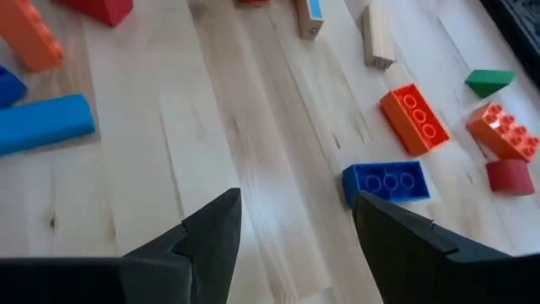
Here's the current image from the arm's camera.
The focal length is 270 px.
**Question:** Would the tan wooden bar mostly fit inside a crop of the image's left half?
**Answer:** no

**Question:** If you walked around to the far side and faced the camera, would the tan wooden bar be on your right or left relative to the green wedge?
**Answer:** right

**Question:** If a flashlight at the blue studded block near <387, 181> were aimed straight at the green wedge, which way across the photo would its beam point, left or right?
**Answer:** right

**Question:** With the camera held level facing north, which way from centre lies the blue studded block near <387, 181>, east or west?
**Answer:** east

